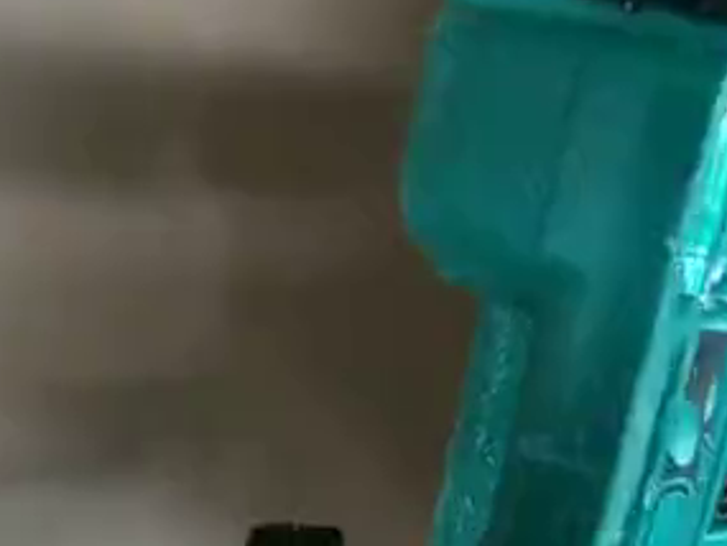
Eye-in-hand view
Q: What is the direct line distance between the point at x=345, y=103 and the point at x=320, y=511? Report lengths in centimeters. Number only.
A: 12.8
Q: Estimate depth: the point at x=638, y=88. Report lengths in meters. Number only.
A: 0.136
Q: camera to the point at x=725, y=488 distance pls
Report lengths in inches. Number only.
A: 13.1
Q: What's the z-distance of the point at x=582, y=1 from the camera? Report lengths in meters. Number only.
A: 0.133
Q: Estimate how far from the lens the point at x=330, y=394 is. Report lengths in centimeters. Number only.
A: 30.0
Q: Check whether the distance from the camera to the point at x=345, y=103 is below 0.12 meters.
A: no
